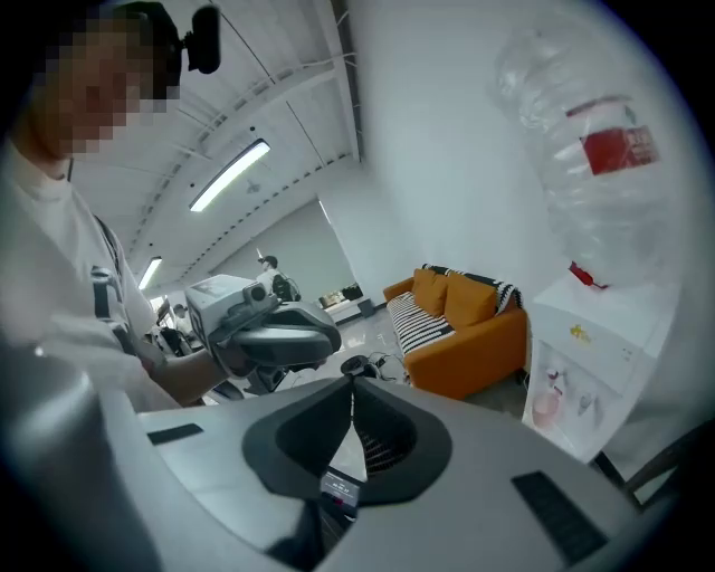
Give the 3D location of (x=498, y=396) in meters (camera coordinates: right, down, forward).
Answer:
(0.885, 0.635, 0.749)

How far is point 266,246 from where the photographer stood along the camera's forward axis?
10.454ft

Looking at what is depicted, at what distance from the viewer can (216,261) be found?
10.494ft

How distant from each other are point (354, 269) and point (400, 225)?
108.0 cm

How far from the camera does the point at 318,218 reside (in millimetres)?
2976

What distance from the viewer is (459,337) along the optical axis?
2.429 ft

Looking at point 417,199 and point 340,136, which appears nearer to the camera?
point 417,199

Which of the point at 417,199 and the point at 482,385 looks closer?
the point at 482,385

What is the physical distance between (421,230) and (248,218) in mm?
3233

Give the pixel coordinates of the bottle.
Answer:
[592, 145]

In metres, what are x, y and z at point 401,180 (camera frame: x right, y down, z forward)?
(0.505, -1.206, 1.584)

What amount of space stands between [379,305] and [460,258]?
195.2 centimetres

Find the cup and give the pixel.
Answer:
[547, 404]

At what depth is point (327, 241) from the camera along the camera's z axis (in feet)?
10.017

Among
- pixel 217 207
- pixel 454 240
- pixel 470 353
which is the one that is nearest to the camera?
pixel 470 353

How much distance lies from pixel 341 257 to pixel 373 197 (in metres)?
1.215

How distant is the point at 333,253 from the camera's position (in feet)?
10.122

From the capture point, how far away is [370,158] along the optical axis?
2156 mm

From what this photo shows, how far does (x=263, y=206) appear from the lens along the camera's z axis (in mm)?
2864
